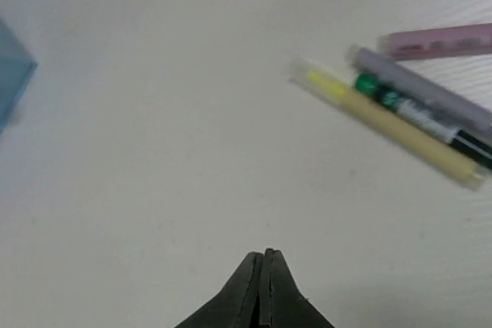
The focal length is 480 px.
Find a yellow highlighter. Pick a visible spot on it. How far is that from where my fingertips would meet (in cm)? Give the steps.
Where the fingertips would meet: at (266, 261), depth ≈ 14.9 cm
Yellow highlighter: at (463, 170), depth ≈ 22.3 cm
Forward = object depth − fingertip depth = 22.3 − 14.9 = 7.4 cm
Right of the fingertips ≈ 9.0 cm
Down from the fingertips ≈ -3.3 cm
Total distance = √(forward² + right² + down²) = √(7.4² + 9.0² + (-3.3)²) = 12.1 cm
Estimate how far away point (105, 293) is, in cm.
34.8
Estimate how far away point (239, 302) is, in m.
0.100
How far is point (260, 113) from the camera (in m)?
0.282
